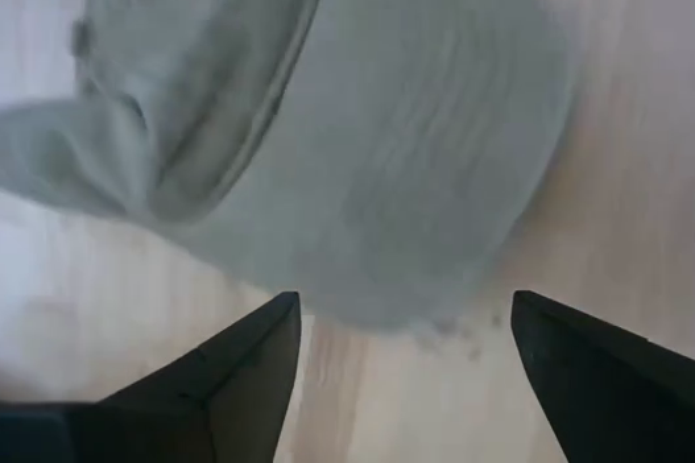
Q: gripper cam: up or down to line up with the loose tan hat at column 330, row 145?
(A) down
(B) up
A: (B) up
Q: Which side would I find the loose tan hat at column 330, row 145 on relative to my fingers, left or right?
(A) right
(B) left
A: (B) left
Q: how far till the fingertips are even with the loose tan hat at column 330, row 145
(A) 0.066m
(B) 0.127m
(C) 0.243m
(D) 0.466m
A: (A) 0.066m
